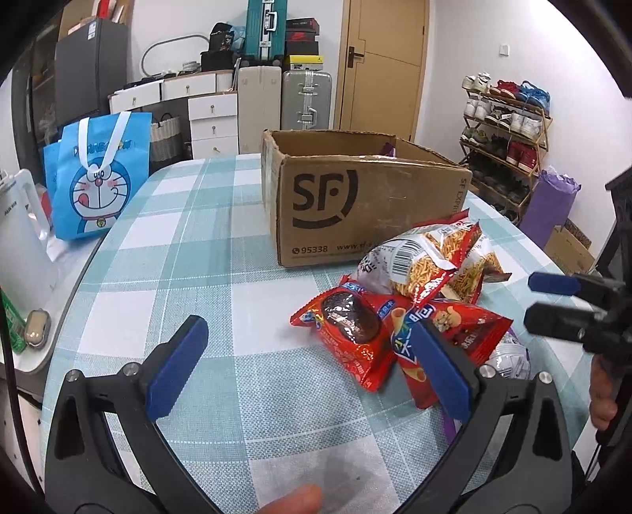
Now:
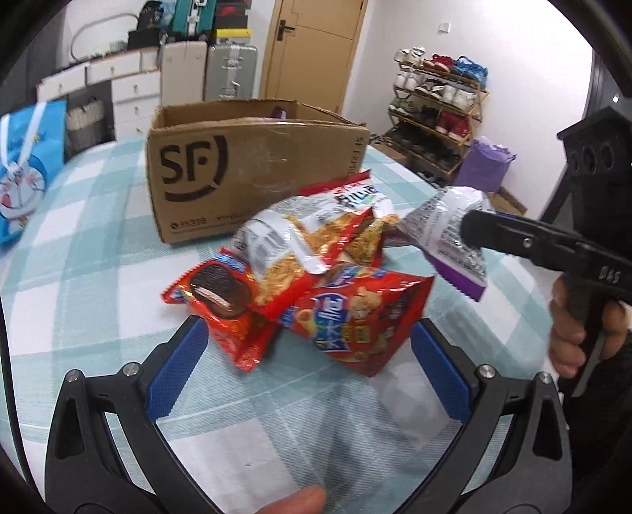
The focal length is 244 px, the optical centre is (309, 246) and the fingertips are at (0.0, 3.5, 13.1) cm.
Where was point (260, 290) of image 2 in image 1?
[388, 318]
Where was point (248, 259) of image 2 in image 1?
[373, 289]
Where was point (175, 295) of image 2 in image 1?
[304, 318]
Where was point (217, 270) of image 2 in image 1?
[347, 297]
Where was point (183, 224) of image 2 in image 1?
[304, 250]
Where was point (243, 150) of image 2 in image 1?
[370, 185]
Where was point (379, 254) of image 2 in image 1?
[479, 289]
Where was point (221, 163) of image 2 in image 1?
[350, 196]
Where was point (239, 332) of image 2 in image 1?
[368, 356]
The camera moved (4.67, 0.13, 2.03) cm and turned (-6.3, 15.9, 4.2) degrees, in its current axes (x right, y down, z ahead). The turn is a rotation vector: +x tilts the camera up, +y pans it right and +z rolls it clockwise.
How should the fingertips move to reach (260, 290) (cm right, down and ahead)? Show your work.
Match in image 1: (388, 318)
Lens distortion: too large to triangulate
Depth by eye ~ 14.6 cm
Right of the camera = (x - centre x) * depth / focal length = (260 - 309) * 14.6 / 244 = -2.9 cm
Down from the camera = (y - centre y) * depth / focal length = (290 - 246) * 14.6 / 244 = 2.6 cm
From the fingertips = (right, down, depth) - fingertips = (-2.9, 2.6, 14.6) - (0.0, 3.5, 13.1) = (-2.9, -0.9, 1.5) cm
Would closing now pinch that exact spot? no
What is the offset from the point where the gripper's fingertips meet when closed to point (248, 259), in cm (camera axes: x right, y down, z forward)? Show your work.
Match in image 1: (373, 289)
Lens distortion: too large to triangulate
Depth by eye ~ 17.3 cm
Right of the camera = (x - centre x) * depth / focal length = (248 - 309) * 17.3 / 244 = -4.3 cm
Down from the camera = (y - centre y) * depth / focal length = (259 - 246) * 17.3 / 244 = 0.9 cm
From the fingertips = (right, down, depth) - fingertips = (-4.3, 0.9, 17.3) - (0.0, 3.5, 13.1) = (-4.3, -2.6, 4.2) cm
Would closing now pinch that exact spot? no
